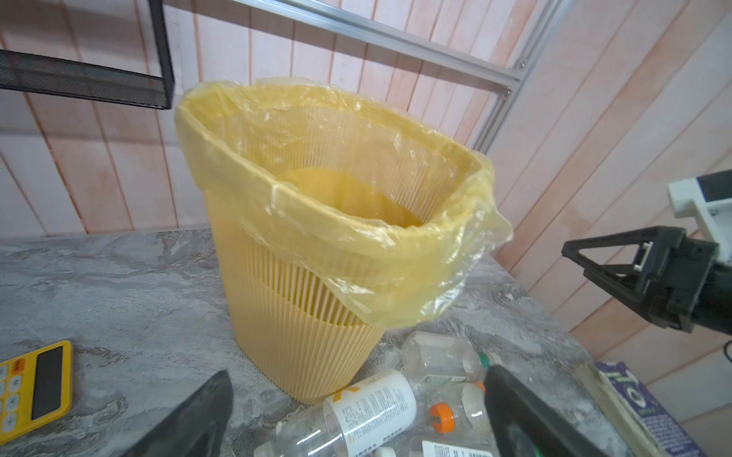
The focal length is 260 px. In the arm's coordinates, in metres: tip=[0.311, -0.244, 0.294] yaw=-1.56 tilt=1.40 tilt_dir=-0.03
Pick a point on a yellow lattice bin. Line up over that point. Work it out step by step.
Yellow lattice bin: pixel (357, 221)
Where the gripper would land: below the image
Error right in the image: about -0.006 m
Error up in the image: about 0.065 m
Image right, in the arm's axes = (cos(yaw), sin(yaw)) = (cos(-1.56), sin(-1.56)) = (0.011, -1.000)
Image up, in the arm's axes = (-sin(yaw), cos(yaw)) = (1.000, 0.011)
Move = error right * image right + error up * image up = -0.006 * (0.011, -1.000) + 0.065 * (1.000, 0.011) = (0.065, 0.007) m
New position = tip + move = (0.311, -0.244) + (0.065, 0.007) = (0.376, -0.237) m
Distance to move = sqrt(0.065^2 + 0.007^2) = 0.065 m
Lined up before the move (within 0.02 m)? 0.065 >= 0.02, so no
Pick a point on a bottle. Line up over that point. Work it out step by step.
Bottle: pixel (367, 413)
Where the gripper would land: below the image
Error right in the image: about 0.060 m
Error up in the image: about 0.069 m
Image right, in the arm's axes = (cos(yaw), sin(yaw)) = (cos(-1.56), sin(-1.56)) = (0.011, -1.000)
Image up, in the arm's axes = (-sin(yaw), cos(yaw)) = (1.000, 0.011)
Move = error right * image right + error up * image up = 0.060 * (0.011, -1.000) + 0.069 * (1.000, 0.011) = (0.070, -0.059) m
New position = tip + move = (0.311, -0.244) + (0.070, -0.059) = (0.381, -0.303) m
Distance to move = sqrt(0.070^2 + (-0.059)^2) = 0.092 m
Lined up before the move (within 0.02 m)? 0.092 >= 0.02, so no
